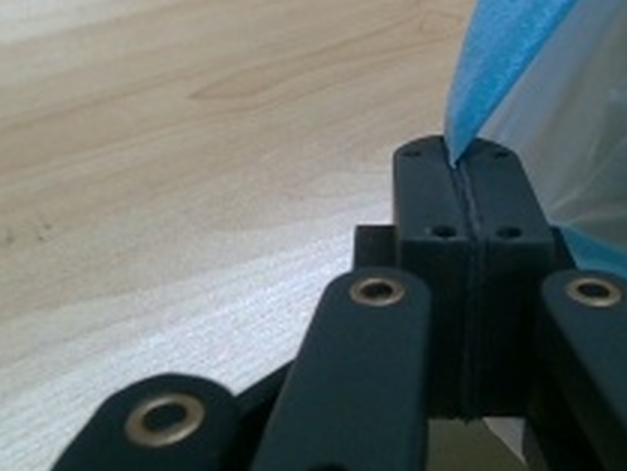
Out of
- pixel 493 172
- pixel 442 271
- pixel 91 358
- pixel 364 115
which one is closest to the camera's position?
pixel 442 271

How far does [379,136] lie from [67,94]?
121 mm

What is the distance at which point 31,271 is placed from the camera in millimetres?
217

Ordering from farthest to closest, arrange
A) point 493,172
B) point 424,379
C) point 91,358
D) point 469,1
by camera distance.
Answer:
point 469,1 > point 91,358 > point 493,172 > point 424,379

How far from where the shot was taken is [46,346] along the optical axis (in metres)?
0.207

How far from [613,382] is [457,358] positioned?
31 mm

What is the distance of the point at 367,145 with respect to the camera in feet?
0.901

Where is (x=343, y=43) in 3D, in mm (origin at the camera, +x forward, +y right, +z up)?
(301, 15, 89)

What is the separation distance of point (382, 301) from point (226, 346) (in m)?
0.149

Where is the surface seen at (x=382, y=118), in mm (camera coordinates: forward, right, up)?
(285, 31, 52)

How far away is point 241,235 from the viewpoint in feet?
0.788

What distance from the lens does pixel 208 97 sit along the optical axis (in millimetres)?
266

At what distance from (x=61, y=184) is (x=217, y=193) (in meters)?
0.051

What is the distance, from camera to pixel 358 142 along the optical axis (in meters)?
0.275

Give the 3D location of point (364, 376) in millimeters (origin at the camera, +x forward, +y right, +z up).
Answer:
(65, 5, -14)

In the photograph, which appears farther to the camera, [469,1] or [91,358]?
[469,1]

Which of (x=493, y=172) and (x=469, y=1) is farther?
(x=469, y=1)

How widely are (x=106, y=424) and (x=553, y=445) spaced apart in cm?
5.1

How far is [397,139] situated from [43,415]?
0.168 meters

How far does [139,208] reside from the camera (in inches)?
9.28

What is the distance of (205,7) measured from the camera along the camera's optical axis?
0.950ft

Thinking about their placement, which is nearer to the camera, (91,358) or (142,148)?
(91,358)

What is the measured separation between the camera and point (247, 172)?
0.831 ft
